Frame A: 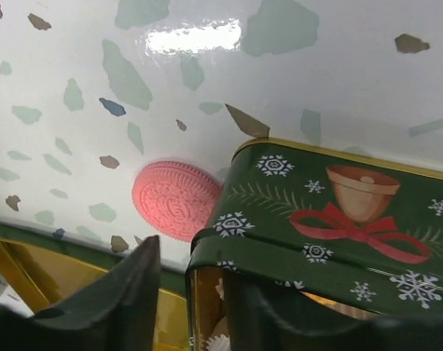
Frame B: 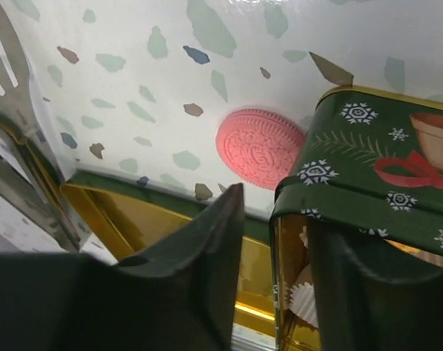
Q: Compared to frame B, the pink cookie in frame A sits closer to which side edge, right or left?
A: left
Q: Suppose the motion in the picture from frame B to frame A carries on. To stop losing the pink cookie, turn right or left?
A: left
